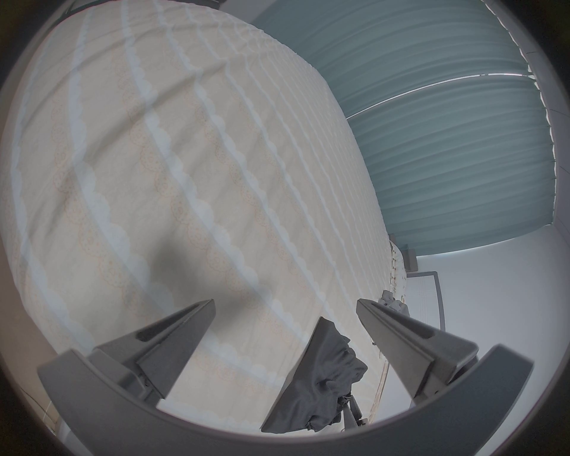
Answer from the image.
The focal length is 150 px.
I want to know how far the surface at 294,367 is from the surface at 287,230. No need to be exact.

21 cm

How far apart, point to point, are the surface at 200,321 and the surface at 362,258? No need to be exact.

52 cm

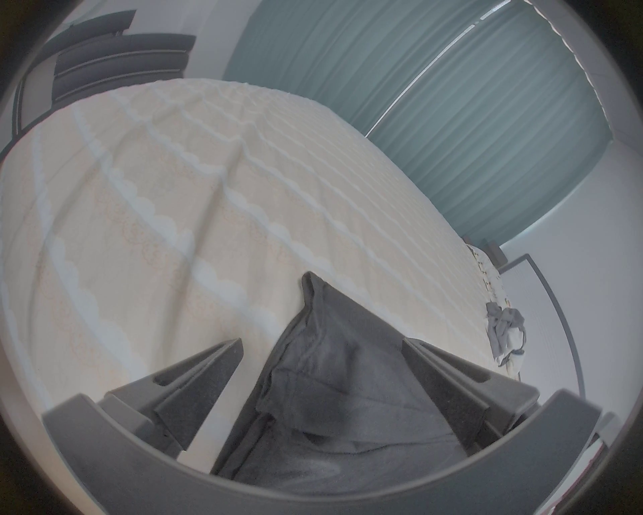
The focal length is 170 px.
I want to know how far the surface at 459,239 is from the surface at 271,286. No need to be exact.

141 cm

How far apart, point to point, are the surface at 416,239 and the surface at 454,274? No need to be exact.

24 cm

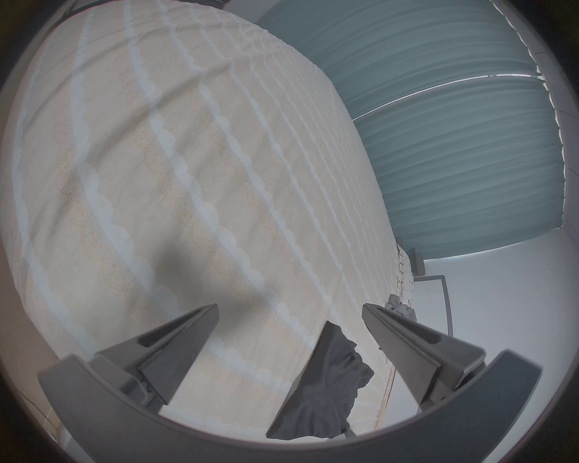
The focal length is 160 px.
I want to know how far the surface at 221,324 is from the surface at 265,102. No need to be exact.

33 cm

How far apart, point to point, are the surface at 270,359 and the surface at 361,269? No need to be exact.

35 cm

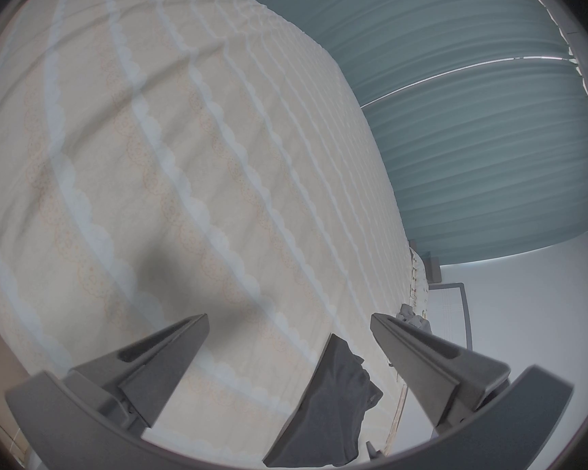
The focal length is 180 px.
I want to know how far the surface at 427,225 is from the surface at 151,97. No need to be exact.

192 cm

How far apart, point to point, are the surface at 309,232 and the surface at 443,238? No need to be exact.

184 cm

